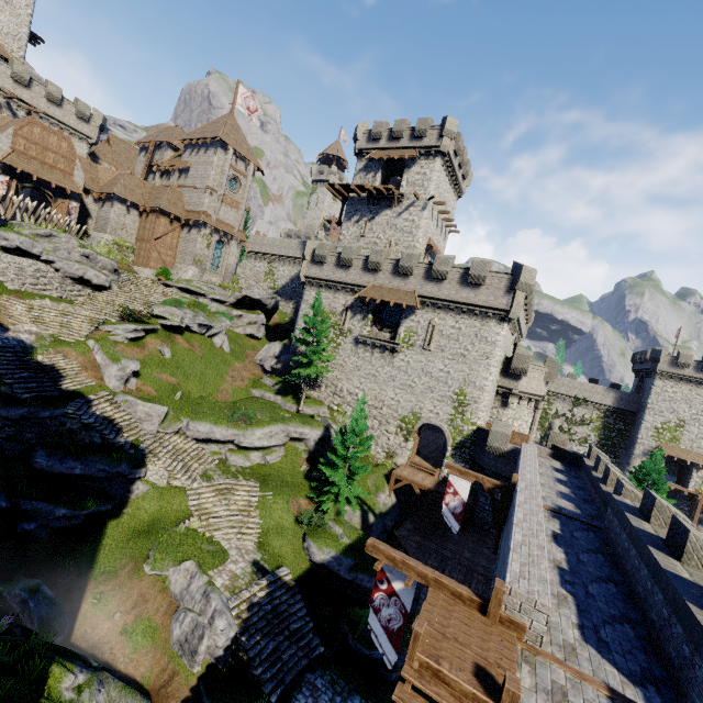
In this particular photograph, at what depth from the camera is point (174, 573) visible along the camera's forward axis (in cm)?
1628

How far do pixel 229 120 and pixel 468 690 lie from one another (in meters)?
50.4

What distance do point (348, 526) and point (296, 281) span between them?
38287mm

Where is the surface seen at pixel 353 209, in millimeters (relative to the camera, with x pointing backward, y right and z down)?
(-40281, 189, -16301)

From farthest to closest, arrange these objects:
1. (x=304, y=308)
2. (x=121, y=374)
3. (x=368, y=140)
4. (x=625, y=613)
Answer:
(x=368, y=140) → (x=304, y=308) → (x=121, y=374) → (x=625, y=613)

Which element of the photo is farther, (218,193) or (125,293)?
(218,193)

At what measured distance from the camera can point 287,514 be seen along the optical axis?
72.2ft

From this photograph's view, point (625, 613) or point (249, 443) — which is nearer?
point (625, 613)

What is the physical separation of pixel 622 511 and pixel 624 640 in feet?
19.9

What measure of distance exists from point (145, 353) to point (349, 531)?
1973 cm

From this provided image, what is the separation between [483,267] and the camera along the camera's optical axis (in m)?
27.3

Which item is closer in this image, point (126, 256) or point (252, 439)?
point (252, 439)

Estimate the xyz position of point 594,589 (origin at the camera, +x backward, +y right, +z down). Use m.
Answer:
(-10.69, 7.40, 7.23)

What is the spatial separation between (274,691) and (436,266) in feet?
90.1

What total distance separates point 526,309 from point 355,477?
884 inches

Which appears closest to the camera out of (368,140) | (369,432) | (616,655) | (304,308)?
(616,655)

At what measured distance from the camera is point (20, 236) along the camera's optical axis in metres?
24.5

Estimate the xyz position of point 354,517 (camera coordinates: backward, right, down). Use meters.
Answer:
(-24.44, 0.19, 11.57)

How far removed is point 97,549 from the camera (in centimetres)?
1719

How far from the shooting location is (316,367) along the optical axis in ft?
101

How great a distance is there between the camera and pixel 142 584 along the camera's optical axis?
16.0 metres

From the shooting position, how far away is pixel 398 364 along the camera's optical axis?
1217 inches

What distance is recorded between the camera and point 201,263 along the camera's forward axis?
3975 centimetres
